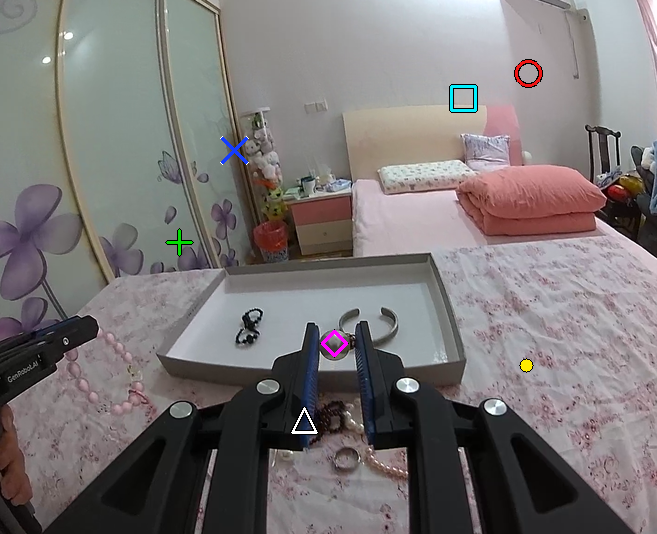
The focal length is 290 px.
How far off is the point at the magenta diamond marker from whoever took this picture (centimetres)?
12.2
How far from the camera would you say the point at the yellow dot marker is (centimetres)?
22.2
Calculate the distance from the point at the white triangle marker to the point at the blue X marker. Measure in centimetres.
239.6
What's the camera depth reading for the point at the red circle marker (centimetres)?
160.7
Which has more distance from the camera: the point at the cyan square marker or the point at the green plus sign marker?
point at the cyan square marker
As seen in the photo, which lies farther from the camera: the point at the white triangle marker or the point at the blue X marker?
point at the blue X marker
